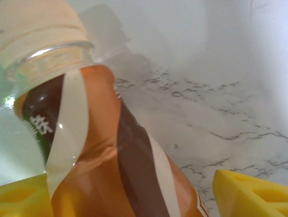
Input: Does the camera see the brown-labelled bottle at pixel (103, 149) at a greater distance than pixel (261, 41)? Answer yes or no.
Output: no
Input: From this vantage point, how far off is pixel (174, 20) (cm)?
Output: 8.4 centimetres
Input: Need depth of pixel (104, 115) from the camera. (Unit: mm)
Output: 59 millimetres
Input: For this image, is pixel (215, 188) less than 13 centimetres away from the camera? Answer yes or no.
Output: yes
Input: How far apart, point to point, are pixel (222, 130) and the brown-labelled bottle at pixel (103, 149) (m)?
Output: 0.070 metres
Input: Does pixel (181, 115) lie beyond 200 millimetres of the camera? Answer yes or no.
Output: no
